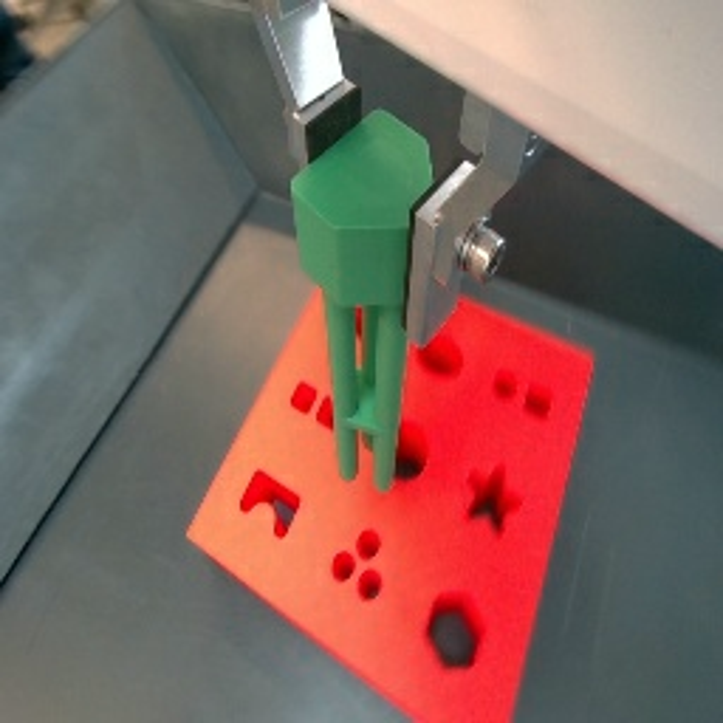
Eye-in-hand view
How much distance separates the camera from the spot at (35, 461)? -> 38 cm.
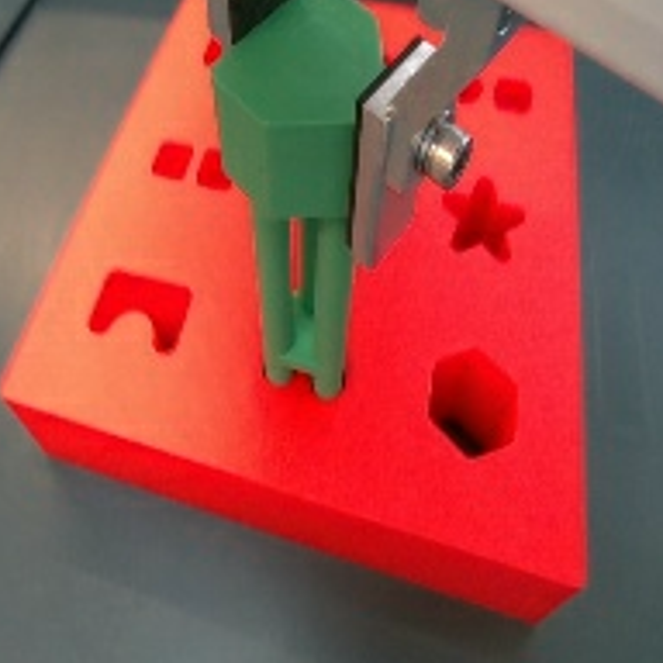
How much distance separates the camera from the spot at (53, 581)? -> 23 cm.
